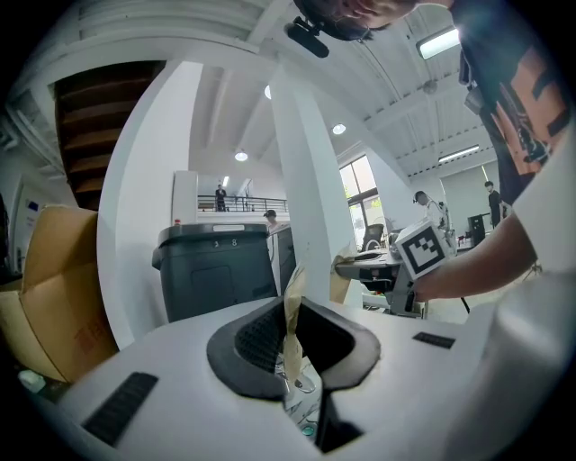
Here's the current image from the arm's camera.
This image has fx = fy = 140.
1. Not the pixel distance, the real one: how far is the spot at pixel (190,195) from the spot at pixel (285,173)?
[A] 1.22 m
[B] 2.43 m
[A]
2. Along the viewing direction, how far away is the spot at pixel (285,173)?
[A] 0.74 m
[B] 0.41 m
[A]
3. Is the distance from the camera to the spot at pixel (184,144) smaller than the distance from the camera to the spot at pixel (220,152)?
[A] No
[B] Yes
[B]
